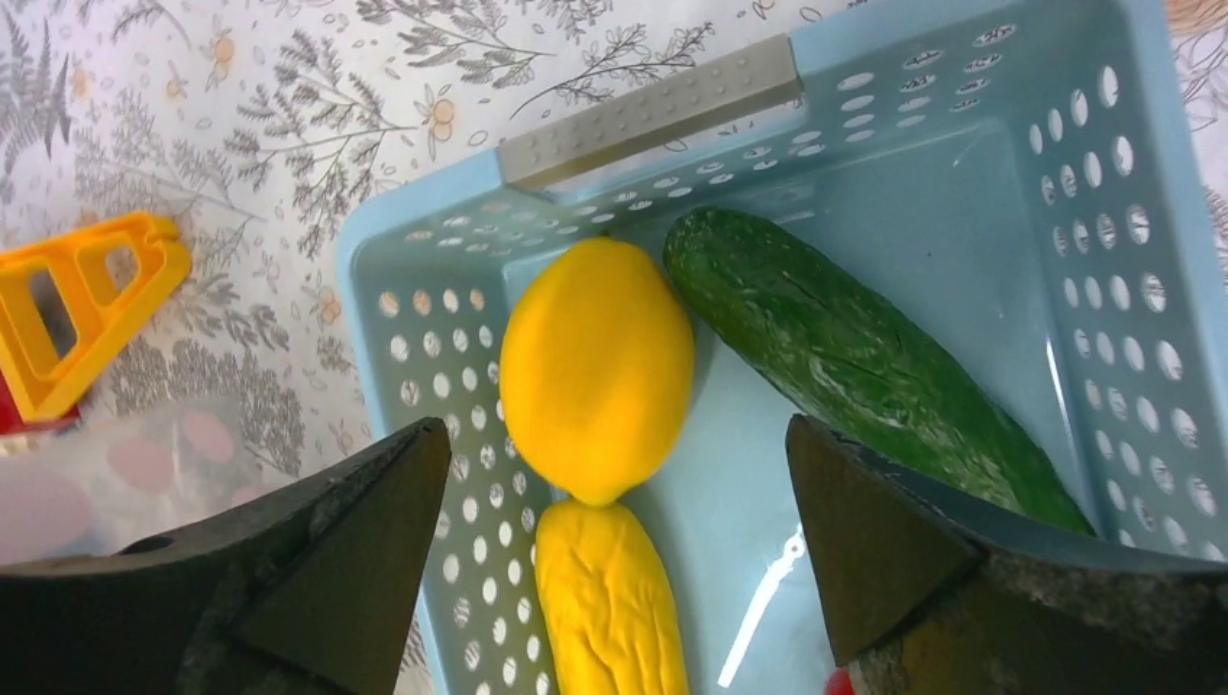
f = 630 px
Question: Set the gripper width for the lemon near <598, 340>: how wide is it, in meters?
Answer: 0.072 m

